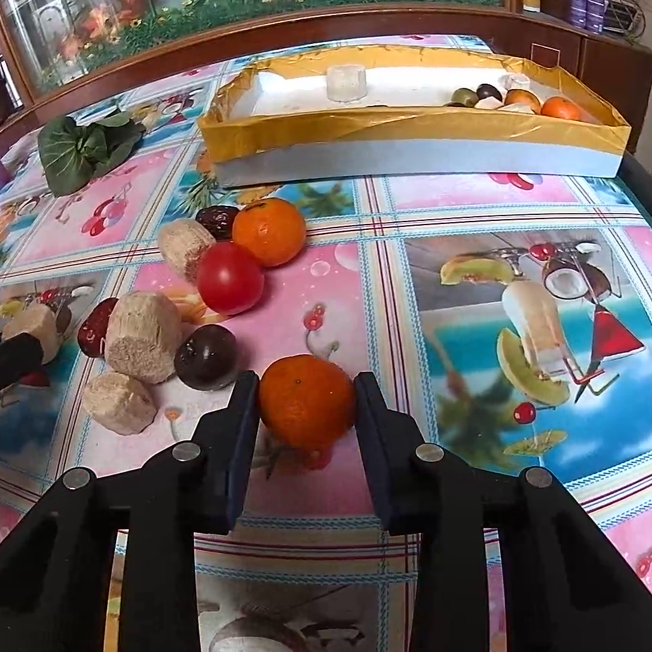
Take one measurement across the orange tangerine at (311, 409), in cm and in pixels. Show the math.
Physical span ≈ 3.2 cm
Opposite edges: (262, 375), (346, 434)
Span in pixels = sqrt((346 - 262)^2 + (434 - 375)^2) = 103 px
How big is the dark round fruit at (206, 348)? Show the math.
Physical span ≈ 2.5 cm
Opposite edges: (206, 324), (206, 391)
Span in pixels = 391 - 324 = 67 px
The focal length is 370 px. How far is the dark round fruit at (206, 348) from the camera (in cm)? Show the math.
Distance = focal length * physical span / span in pixels = 370 * 2.5 / 67 = 13.8 cm
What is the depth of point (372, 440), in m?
0.089
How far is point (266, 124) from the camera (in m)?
0.188
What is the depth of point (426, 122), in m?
0.178
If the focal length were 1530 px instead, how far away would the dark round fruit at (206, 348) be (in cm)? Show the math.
Distance = focal length * physical span / span in pixels = 1530 * 2.5 / 67 = 57.1 cm
